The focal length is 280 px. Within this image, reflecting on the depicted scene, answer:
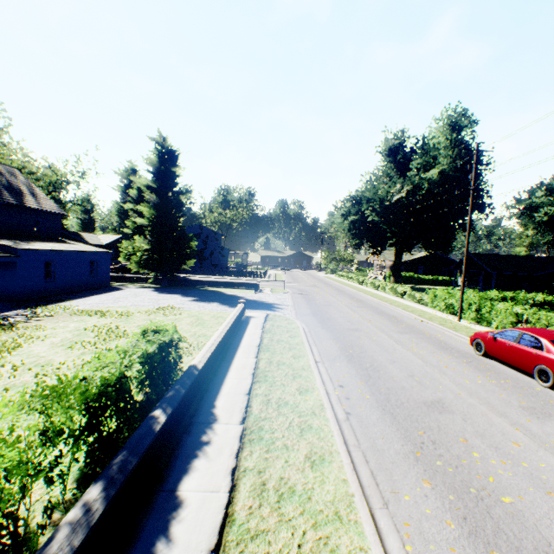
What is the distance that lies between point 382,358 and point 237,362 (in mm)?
5764

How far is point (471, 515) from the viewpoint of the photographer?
4281 millimetres

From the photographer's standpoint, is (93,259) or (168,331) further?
(93,259)

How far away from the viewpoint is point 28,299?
1900cm

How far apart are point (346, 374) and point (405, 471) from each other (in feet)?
14.0

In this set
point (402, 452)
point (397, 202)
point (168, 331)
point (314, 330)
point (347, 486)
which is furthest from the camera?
point (397, 202)

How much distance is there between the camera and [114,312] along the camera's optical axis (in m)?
16.4

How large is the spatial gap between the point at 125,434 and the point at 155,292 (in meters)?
22.0

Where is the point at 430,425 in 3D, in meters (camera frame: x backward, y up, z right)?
(-6.63, -3.55, 3.68)

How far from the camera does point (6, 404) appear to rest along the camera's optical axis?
3.53 m

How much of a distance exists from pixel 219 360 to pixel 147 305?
1189cm

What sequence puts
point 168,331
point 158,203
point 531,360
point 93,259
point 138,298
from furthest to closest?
point 158,203
point 93,259
point 138,298
point 531,360
point 168,331

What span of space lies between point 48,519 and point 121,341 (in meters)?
8.26

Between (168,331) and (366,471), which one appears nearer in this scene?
(366,471)

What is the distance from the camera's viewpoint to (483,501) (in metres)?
4.54

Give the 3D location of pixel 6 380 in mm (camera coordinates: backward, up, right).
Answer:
(-7652, -2858, -7473)

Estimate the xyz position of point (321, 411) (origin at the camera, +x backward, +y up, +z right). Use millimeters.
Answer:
(-6781, -3295, 1091)

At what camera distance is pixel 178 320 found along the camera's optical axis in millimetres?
15391

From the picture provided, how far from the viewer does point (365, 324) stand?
17062 millimetres

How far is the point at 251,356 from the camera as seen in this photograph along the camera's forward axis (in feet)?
33.8

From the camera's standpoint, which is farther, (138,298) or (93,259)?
(93,259)

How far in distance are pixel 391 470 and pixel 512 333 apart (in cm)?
906

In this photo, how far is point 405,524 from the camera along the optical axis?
408cm
